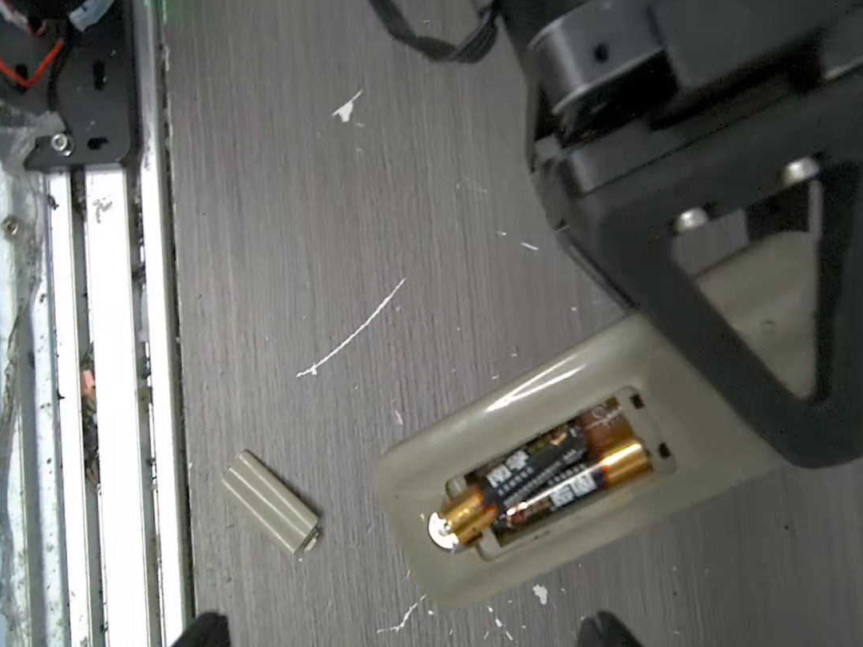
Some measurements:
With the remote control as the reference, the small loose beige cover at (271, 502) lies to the left in the picture.
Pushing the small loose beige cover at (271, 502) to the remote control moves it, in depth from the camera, closer
